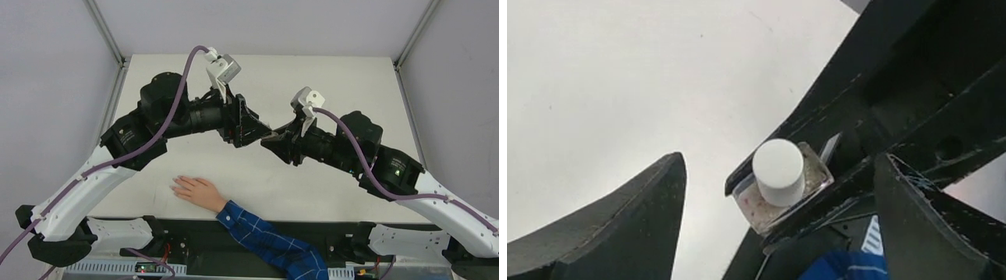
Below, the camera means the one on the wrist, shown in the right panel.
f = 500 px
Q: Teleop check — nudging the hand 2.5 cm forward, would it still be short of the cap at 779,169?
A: No.
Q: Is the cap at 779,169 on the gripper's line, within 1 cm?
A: No.
